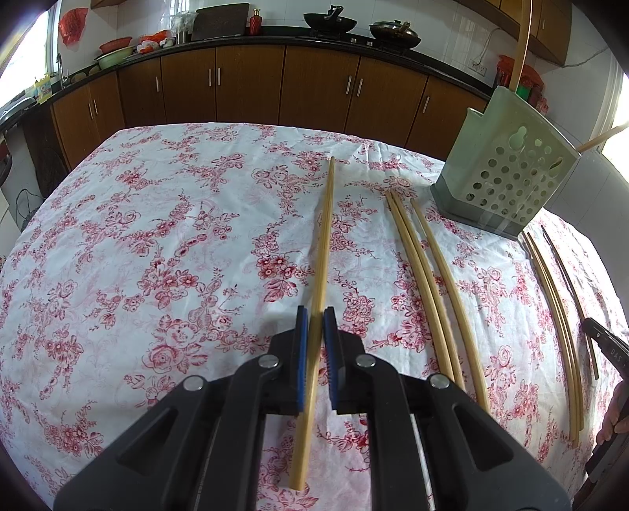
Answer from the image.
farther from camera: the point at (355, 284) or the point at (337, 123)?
It's the point at (337, 123).
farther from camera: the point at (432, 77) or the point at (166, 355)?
It's the point at (432, 77).
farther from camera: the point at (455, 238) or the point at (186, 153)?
It's the point at (186, 153).
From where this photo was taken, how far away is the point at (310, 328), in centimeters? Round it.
Approximately 12cm.
